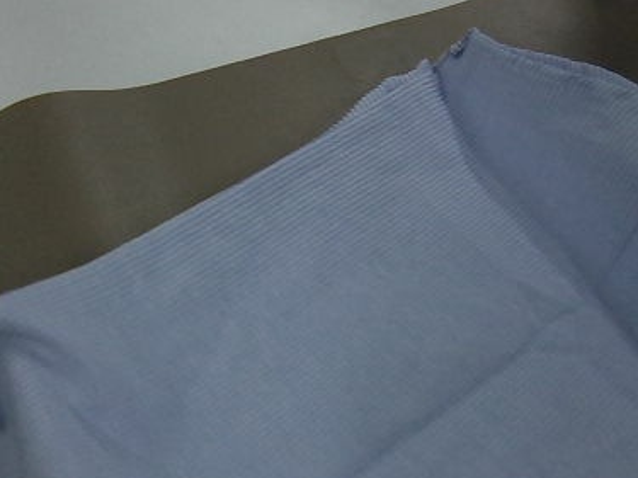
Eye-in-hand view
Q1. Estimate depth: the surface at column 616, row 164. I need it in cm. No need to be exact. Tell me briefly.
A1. Looks like 36 centimetres.

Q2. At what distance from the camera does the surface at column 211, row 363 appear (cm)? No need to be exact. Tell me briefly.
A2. Estimated at 31 centimetres.

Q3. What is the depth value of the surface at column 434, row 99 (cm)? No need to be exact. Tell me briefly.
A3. It's 39 centimetres away.

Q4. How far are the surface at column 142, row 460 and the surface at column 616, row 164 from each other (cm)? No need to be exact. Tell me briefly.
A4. About 24 centimetres, straight-line.

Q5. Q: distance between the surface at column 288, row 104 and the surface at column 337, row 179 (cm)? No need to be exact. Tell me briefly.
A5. Around 7 centimetres.

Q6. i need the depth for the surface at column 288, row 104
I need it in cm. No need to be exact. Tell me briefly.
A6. The camera is 40 centimetres from the surface at column 288, row 104.

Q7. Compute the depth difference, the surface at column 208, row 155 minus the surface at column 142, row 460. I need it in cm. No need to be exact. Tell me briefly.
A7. The surface at column 208, row 155 sits 10 centimetres further back.

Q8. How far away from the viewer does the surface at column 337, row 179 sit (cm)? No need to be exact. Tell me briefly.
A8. About 35 centimetres from the camera.

